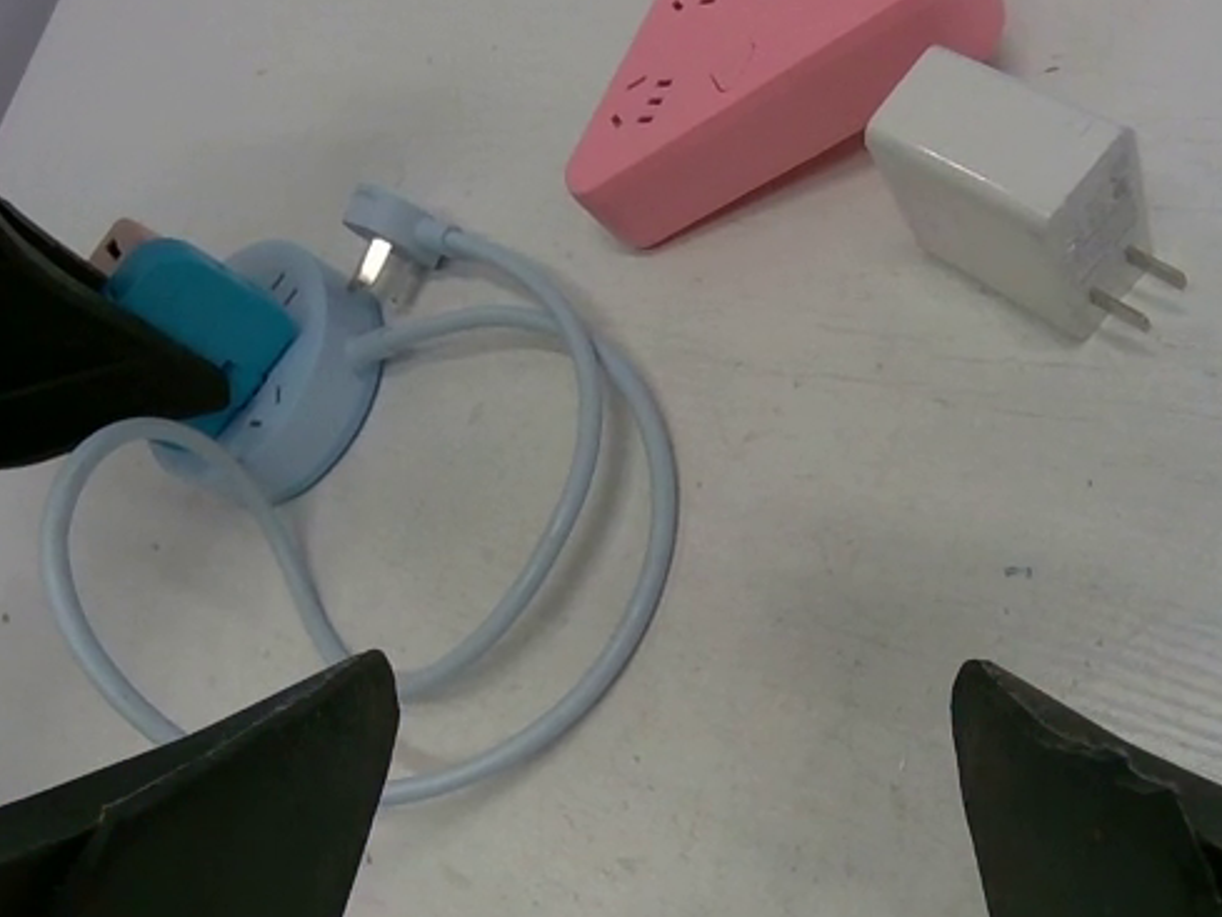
To set a sponge in the same half of the image as the white adapter, should the robot put it in the right or left half?
(A) right
(B) left
Answer: (A)
Suppose a robot must pull the white adapter, not push it, so it lines up with the image centre. Which side of the white adapter should the gripper hold, right or left?
(A) right
(B) left
Answer: (B)
